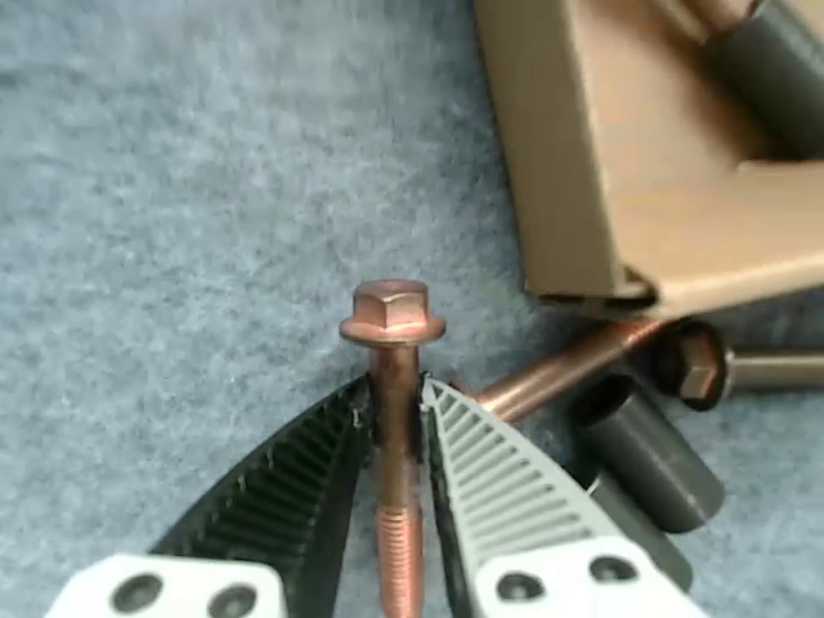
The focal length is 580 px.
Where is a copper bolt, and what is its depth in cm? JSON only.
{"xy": [393, 316], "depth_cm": 11.1}
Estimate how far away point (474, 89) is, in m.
0.136
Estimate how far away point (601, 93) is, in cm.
13.8
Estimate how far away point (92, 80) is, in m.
0.128
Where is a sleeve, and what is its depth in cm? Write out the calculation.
Location: (650, 456)
Opposite edges: (619, 481), (678, 431)
Size in pixels = sqrt((678 - 619)^2 + (481 - 431)^2) = 77 px
Actual size: about 1.7 cm
Distance = focal length * actual size / size in pixels = 580 * 1.7 / 77 = 12.8 cm
